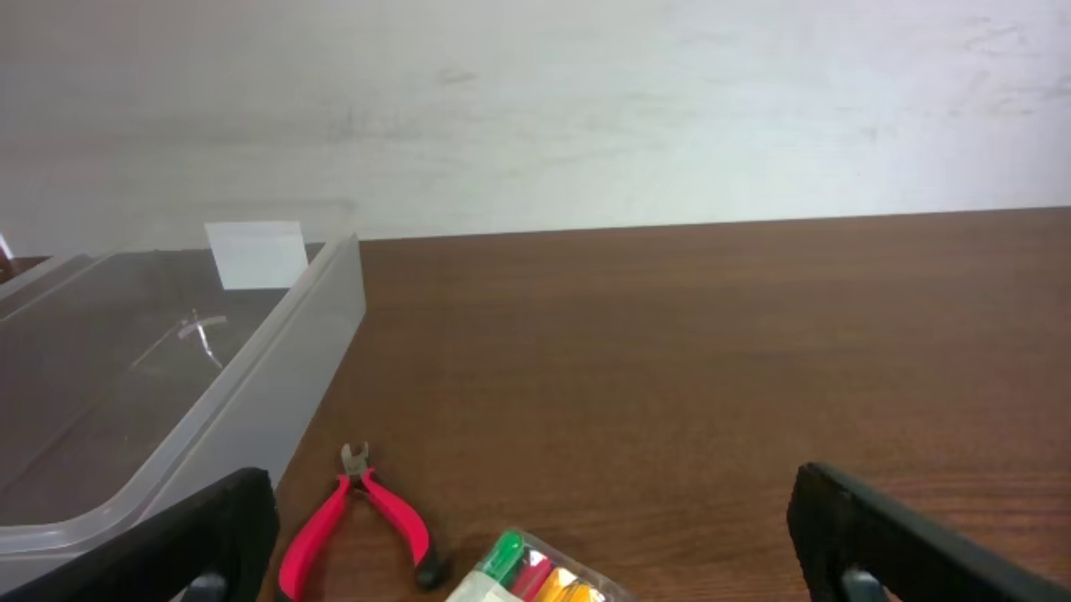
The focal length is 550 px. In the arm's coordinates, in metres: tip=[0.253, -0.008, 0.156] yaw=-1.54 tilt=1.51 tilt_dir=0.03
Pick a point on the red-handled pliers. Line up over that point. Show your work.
Red-handled pliers: at (358, 479)
Spot straight below the gripper: below the image
Gap right in the image: about -0.106 m
Gap up in the image: about 0.153 m
Image right, in the arm's axes = (cos(yaw), sin(yaw)) = (cos(-1.54), sin(-1.54)) = (0.031, -1.000)
Image up, in the arm's axes = (-sin(yaw), cos(yaw)) = (1.000, 0.031)
Move = gap right * image right + gap up * image up = -0.106 * (0.031, -1.000) + 0.153 * (1.000, 0.031) = (0.150, 0.111) m
Goal = tip + move = (0.253, -0.008) + (0.150, 0.111) = (0.403, 0.103) m
Length of the move = sqrt(0.150^2 + 0.111^2) = 0.187 m
Lined up to begin with (within 0.02 m)? 0.187 >= 0.02, so no
